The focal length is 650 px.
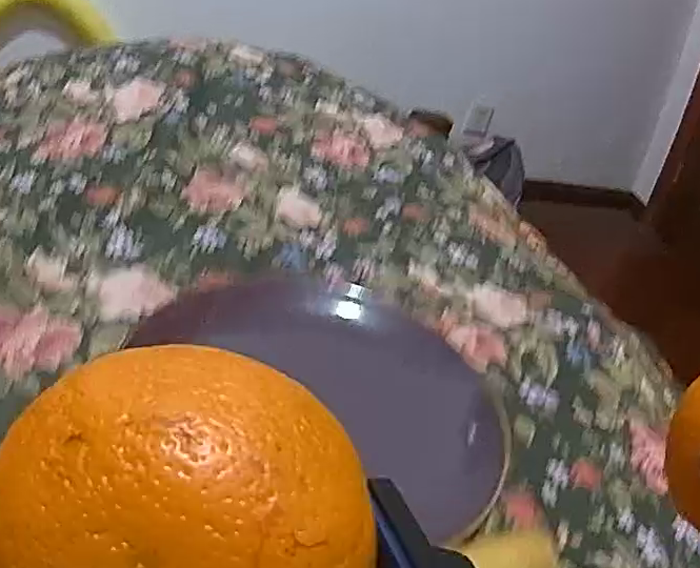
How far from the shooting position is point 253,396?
3.67 inches

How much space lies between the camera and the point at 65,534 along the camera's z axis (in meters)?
0.075

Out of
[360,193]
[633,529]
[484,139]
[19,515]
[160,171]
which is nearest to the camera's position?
[19,515]

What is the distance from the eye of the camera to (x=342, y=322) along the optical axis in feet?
1.223

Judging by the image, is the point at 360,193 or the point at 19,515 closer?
the point at 19,515

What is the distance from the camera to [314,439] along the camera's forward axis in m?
0.094

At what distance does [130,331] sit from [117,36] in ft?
4.033

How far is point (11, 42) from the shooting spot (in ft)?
3.971

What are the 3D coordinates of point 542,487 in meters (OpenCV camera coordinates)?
(0.104, 0.101, 0.315)

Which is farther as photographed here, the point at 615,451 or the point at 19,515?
the point at 615,451

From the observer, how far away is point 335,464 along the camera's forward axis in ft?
0.308

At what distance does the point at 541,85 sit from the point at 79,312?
6.079 feet

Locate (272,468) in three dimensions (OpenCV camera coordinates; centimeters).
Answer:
(-1.0, 2.5, 8.6)

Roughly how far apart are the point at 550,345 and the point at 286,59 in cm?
46.7

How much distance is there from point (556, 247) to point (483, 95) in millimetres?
511

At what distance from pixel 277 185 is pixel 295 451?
450 millimetres

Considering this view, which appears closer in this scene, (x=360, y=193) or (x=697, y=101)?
(x=360, y=193)

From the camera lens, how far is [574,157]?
2160mm

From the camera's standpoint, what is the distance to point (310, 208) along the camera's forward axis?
514 mm

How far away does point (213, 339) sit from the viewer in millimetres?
333

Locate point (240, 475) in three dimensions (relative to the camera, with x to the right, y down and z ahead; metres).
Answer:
(-0.014, 0.026, 0.083)

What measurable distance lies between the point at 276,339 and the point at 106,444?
27.0 cm

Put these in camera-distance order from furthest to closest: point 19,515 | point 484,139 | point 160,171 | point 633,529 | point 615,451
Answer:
point 484,139, point 160,171, point 615,451, point 633,529, point 19,515
